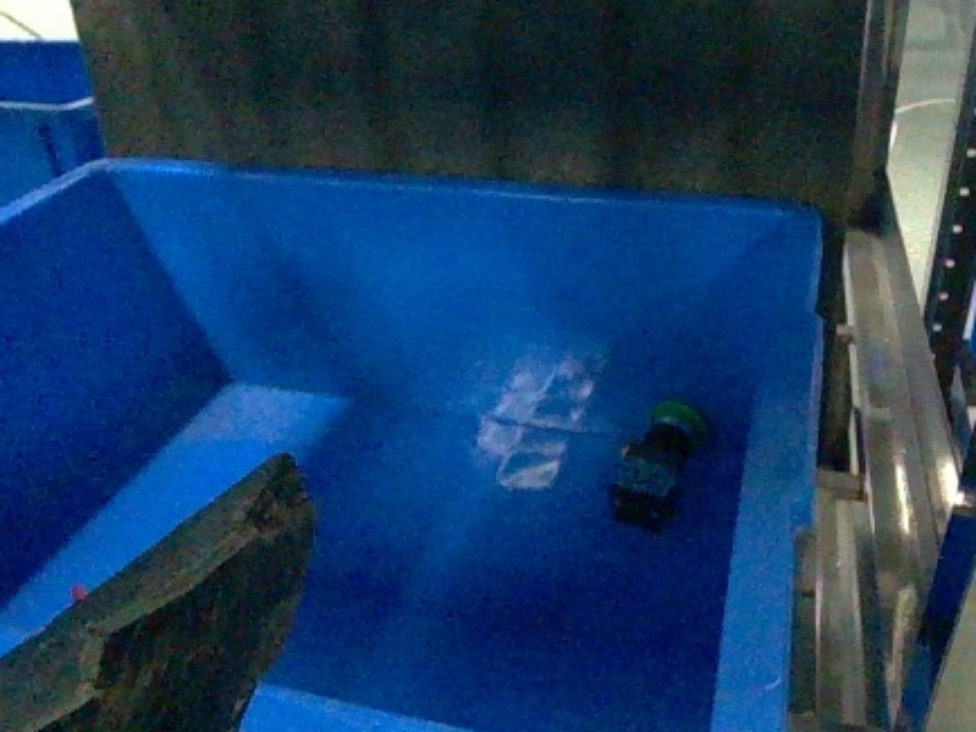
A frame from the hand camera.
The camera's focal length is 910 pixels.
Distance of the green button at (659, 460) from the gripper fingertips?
430 mm
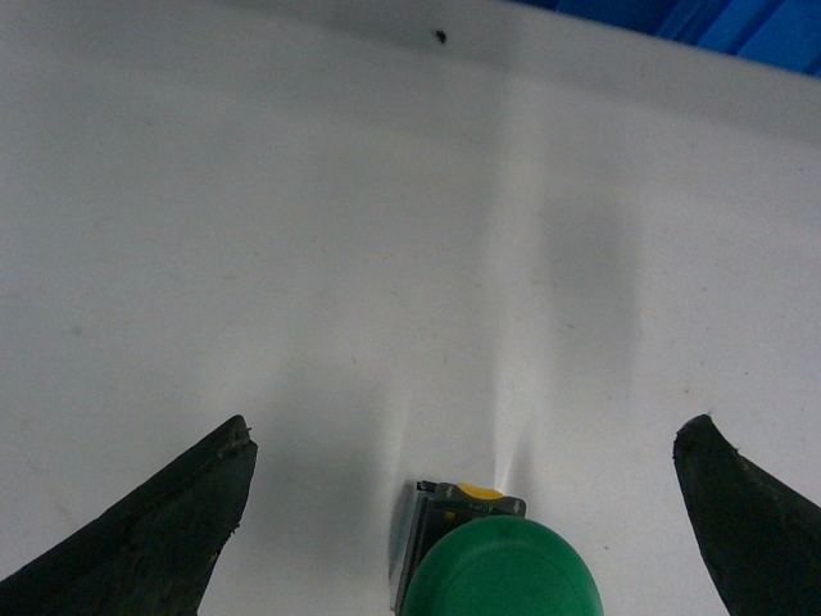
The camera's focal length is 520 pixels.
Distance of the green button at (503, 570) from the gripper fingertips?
25 mm
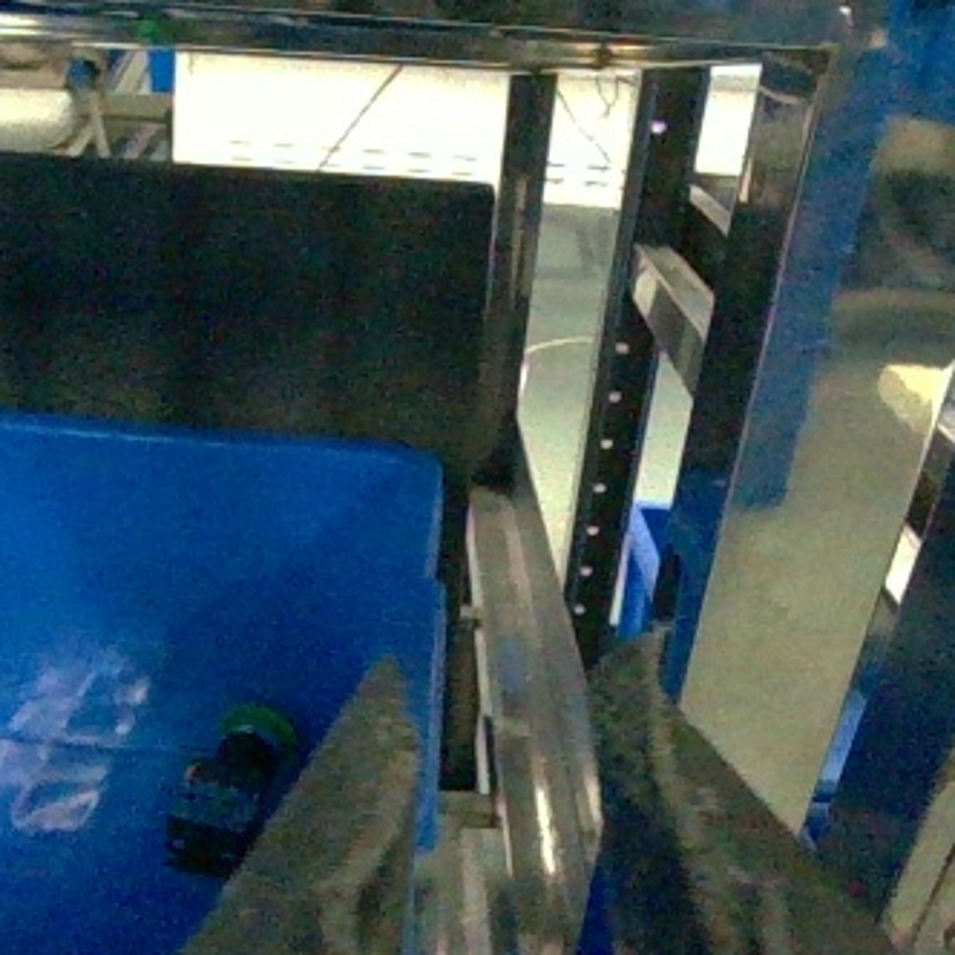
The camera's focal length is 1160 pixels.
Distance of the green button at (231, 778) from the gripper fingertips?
434 mm
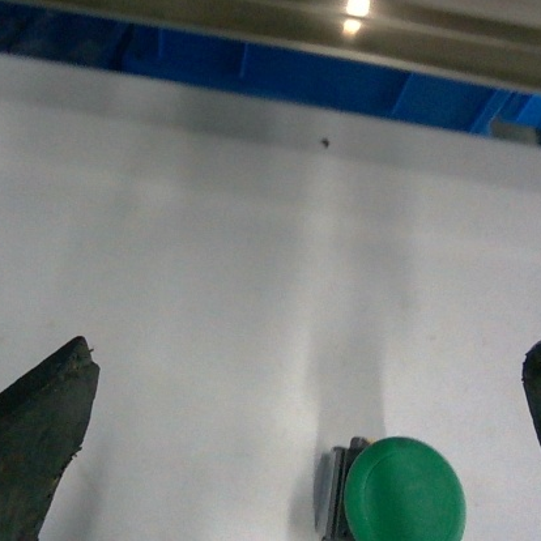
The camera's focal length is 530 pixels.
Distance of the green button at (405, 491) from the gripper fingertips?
88 mm
